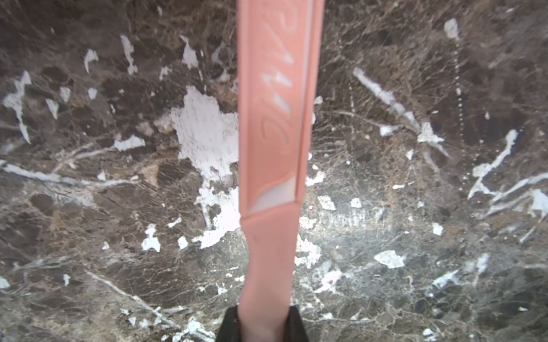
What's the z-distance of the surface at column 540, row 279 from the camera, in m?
0.197 metres
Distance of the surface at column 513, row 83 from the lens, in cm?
16.0 centimetres
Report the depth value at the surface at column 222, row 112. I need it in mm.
154 millimetres
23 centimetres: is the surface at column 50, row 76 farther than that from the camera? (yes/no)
no
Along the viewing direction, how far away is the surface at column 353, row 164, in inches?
6.5 inches
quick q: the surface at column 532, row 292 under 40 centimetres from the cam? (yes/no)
yes
